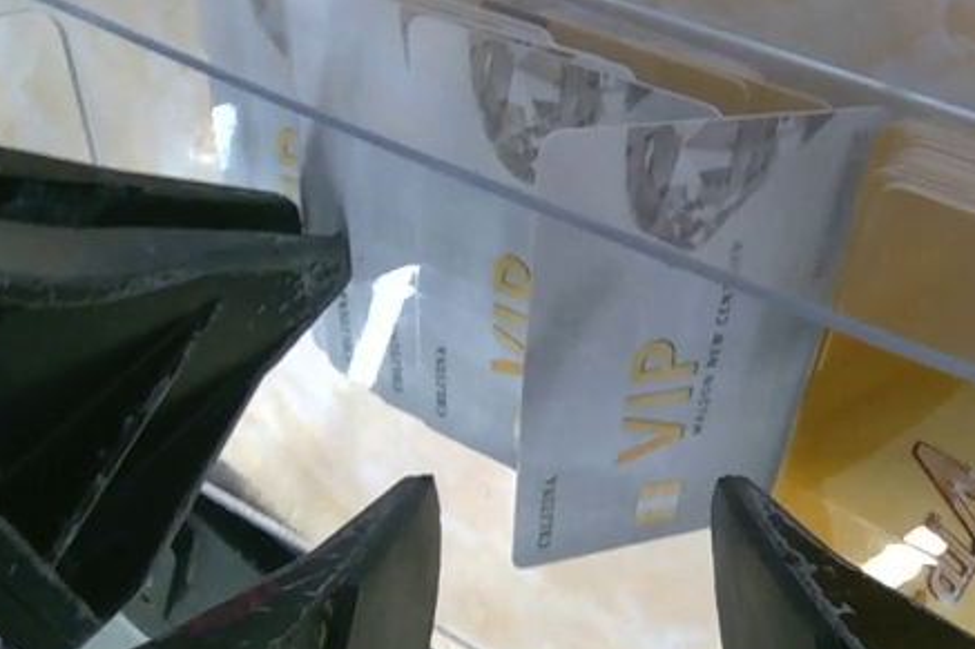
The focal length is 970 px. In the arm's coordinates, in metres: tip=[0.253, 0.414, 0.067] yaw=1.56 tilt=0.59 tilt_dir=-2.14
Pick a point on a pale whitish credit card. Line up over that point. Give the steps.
Pale whitish credit card: pixel (668, 357)
Where the gripper would land: (589, 476)
Offset right in the image: about 0.009 m
Offset up in the image: about 0.020 m
Image right, in the arm's axes = (cos(yaw), sin(yaw)) = (cos(1.56), sin(1.56)) = (0.011, 1.000)
Image up, in the arm's axes = (-sin(yaw), cos(yaw)) = (-1.000, 0.011)
Move = offset right * image right + offset up * image up = 0.009 * (0.011, 1.000) + 0.020 * (-1.000, 0.011) = (-0.020, 0.009) m
New position = tip + move = (0.253, 0.414) + (-0.020, 0.009) = (0.233, 0.423) m
Length of the move = sqrt((-0.020)^2 + 0.009^2) = 0.022 m
Lined up before moving (within 0.02 m)? 0.022 >= 0.02, so no
